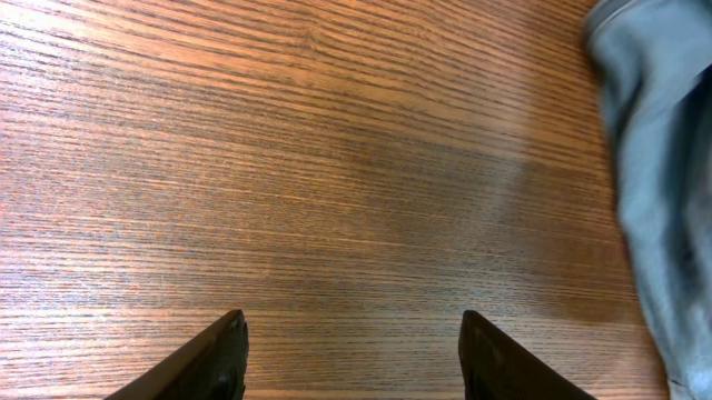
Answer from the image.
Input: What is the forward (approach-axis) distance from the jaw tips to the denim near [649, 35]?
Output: Approx. 10.2 cm.
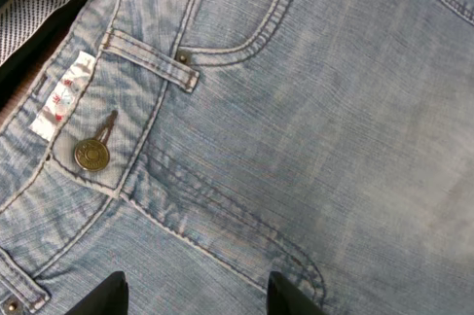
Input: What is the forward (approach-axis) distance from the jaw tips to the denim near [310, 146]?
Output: Approx. 11.7 cm.
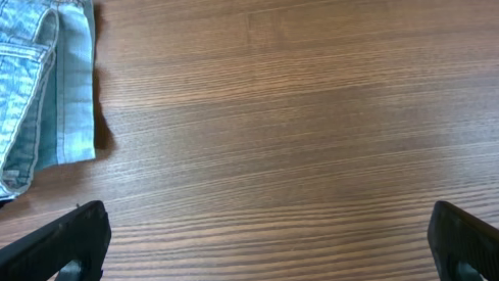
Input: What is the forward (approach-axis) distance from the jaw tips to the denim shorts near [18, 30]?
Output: Approx. 24.8 cm.
